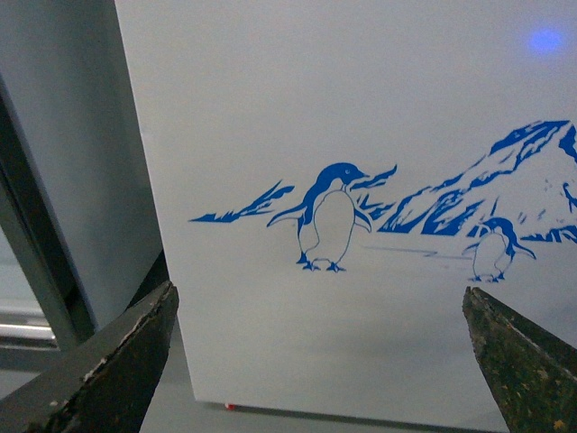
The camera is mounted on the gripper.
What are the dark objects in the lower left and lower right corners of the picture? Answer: They appear to be the fingers of the gripper.
closer one? point column 333, row 80 / the printed blue penguin seen at column 329, row 216 Answer: point column 333, row 80
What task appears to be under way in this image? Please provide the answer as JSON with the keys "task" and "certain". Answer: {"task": "facing or approaching a flat surface with the gripper open; the specific goal is not evident", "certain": false}
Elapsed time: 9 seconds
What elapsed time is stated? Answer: 9 seconds
Compute the norm of the vector from point column 399, row 280 to the printed blue penguin seen at column 329, row 216. Answer: approximately 97 mm
Estimate how far from the lens point column 518, row 247 is. Answer: approximately 312 mm
Q: distance between point column 486, row 111 and point column 518, row 247? Answer: approximately 128 mm
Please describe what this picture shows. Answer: The picture shows a white panel decorated with blue penguins and mountains, viewed between two dark gripper fingers, with a grey structure at the left.
